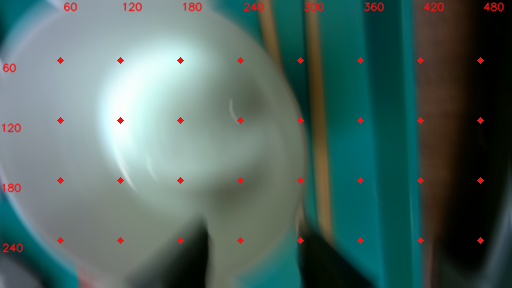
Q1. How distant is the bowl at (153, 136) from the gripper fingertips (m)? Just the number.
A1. 0.077

